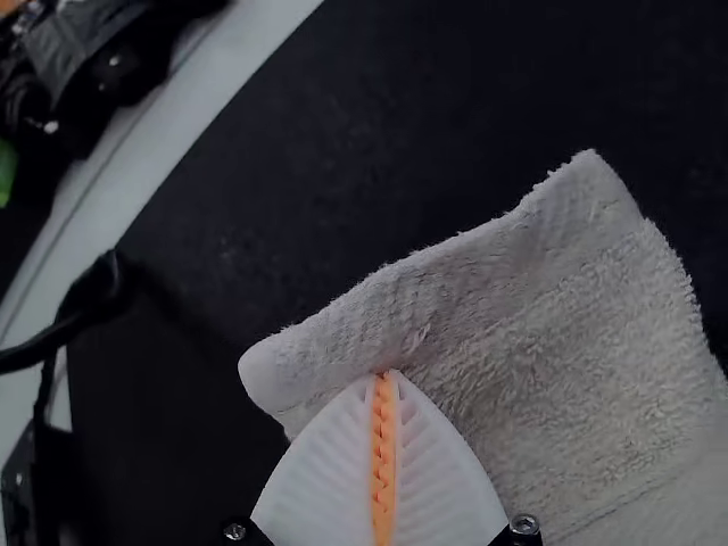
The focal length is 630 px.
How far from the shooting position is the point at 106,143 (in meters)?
0.65

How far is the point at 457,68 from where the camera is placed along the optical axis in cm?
27.5

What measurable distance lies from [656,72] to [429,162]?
0.354ft

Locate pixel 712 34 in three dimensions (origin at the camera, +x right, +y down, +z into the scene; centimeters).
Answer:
(13.1, -9.6, 18.7)

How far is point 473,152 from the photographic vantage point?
0.817 ft

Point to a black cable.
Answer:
(84,307)

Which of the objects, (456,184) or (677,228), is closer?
(677,228)

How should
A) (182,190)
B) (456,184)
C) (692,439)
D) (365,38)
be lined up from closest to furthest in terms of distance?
(692,439)
(456,184)
(365,38)
(182,190)

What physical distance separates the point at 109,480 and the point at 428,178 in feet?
0.90

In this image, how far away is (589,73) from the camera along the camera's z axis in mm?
223

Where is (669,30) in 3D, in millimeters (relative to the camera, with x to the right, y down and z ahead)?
(117, -101, 202)

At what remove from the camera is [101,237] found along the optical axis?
1.761 ft

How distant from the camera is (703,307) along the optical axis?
0.518 feet

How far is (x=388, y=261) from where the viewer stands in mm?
259

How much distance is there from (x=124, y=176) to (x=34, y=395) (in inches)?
9.32

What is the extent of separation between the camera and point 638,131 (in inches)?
7.84

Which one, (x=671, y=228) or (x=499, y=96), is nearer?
(x=671, y=228)

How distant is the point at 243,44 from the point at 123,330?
0.25m
